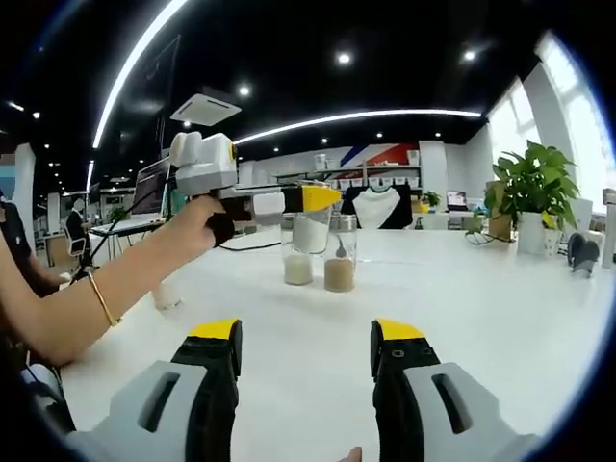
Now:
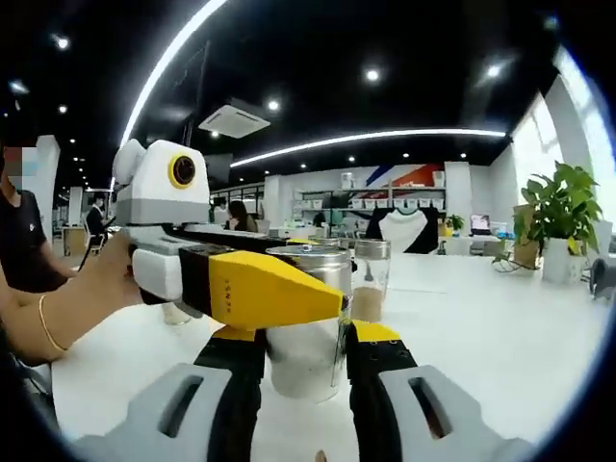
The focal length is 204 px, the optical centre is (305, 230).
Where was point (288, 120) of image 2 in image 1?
[259, 105]
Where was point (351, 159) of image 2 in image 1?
[325, 140]
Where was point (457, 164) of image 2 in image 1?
[432, 143]
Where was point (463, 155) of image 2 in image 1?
[438, 134]
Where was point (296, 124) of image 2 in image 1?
[268, 109]
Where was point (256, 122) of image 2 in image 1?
[227, 109]
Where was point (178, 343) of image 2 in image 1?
[170, 324]
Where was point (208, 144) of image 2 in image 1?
hidden
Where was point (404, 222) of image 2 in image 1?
[378, 200]
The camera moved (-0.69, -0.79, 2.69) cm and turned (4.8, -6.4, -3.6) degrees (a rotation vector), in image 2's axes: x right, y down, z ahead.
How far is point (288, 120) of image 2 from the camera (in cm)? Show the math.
Same point in image 1: (259, 105)
Lens distortion: too large to triangulate
Depth by eye: about 352.4 cm
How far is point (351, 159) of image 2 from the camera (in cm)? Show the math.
Same point in image 1: (325, 140)
Lens distortion: too large to triangulate
Depth by eye: about 526.7 cm
